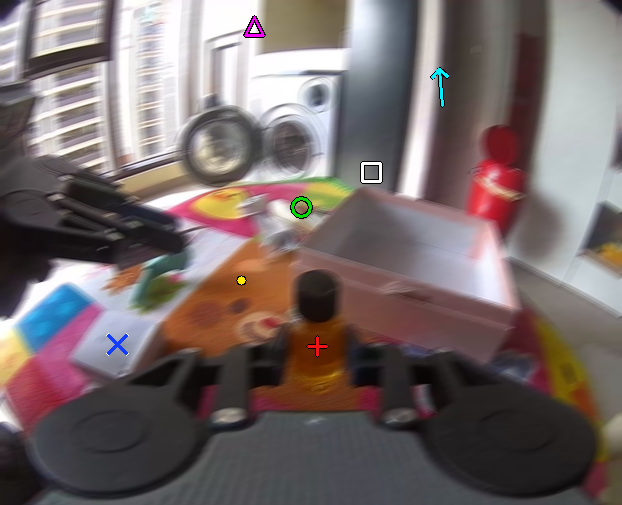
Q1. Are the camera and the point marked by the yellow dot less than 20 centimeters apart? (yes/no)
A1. no

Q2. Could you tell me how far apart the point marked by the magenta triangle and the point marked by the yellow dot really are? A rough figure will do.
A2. 180 centimeters

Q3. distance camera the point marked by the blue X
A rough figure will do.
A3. 19 centimeters

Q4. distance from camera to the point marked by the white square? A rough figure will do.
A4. 131 centimeters

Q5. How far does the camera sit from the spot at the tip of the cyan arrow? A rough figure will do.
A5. 90 centimeters

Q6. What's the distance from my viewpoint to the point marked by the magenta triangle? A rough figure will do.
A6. 132 centimeters

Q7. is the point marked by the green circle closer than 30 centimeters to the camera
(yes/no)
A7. no

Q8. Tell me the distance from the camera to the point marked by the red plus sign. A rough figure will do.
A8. 12 centimeters

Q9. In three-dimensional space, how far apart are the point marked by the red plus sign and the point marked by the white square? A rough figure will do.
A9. 130 centimeters

